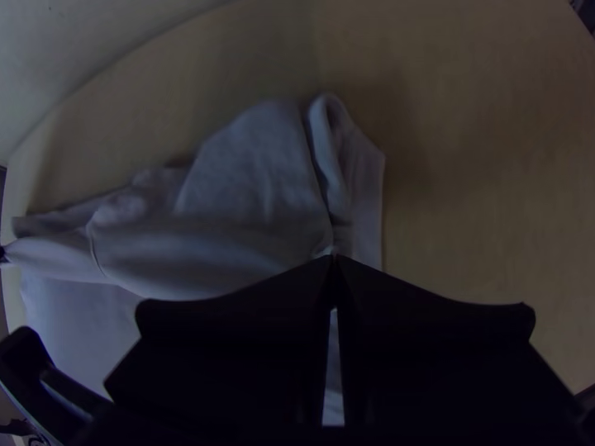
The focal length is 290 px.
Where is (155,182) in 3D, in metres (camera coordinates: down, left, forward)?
(-0.030, 0.118, 0.212)

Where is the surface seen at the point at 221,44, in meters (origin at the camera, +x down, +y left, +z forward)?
(-0.174, 0.082, 0.236)

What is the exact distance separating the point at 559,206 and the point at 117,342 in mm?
405

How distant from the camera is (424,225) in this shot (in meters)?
0.167

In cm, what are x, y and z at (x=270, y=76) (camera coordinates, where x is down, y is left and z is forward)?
(-12.0, 2.5, 21.2)

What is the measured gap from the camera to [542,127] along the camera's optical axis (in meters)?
0.143

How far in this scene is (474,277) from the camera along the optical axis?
0.153 meters

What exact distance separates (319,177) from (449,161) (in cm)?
8.7

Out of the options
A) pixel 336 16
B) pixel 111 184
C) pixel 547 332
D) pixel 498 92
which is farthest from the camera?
pixel 111 184

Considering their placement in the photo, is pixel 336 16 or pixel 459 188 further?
pixel 336 16

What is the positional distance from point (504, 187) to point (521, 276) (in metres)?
0.062

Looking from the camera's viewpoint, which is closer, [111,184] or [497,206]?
[497,206]

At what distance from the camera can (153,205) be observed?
0.207 m

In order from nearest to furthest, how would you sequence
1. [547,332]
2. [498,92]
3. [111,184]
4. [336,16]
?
[547,332], [498,92], [336,16], [111,184]

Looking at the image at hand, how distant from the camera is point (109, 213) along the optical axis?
0.680ft

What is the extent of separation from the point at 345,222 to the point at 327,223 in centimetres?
1.0

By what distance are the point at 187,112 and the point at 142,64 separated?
0.136 metres

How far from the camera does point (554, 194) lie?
0.453ft

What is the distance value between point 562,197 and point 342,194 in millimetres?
162

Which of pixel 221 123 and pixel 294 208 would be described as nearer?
pixel 294 208

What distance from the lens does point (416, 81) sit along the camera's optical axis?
0.176 metres

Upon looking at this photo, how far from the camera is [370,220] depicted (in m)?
0.167

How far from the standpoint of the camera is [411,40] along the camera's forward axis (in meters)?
0.180
